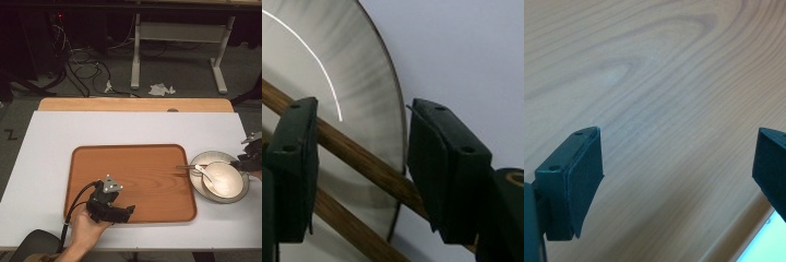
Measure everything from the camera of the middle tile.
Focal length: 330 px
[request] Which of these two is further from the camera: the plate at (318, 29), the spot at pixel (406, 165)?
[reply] the plate at (318, 29)
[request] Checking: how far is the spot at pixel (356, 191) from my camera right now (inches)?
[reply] 5.2 in
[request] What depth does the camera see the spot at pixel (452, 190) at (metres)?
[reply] 0.079 m
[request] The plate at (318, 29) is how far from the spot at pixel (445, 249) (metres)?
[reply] 0.106 m
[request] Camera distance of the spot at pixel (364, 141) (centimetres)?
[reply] 13.0 cm
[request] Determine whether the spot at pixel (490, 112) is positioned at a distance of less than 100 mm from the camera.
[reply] no
